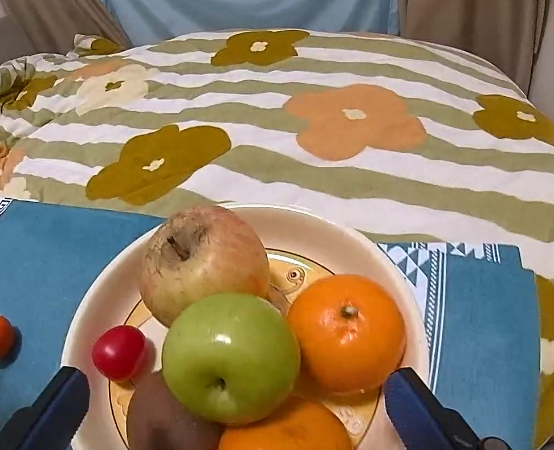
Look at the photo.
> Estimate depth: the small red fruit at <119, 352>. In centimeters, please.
16.9 cm
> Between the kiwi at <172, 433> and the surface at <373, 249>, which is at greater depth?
the surface at <373, 249>
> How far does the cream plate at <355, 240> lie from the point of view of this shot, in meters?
0.202 m
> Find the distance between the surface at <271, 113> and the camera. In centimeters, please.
70.1 cm
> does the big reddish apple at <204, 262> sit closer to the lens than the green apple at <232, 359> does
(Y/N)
N
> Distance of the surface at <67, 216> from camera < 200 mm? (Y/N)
N
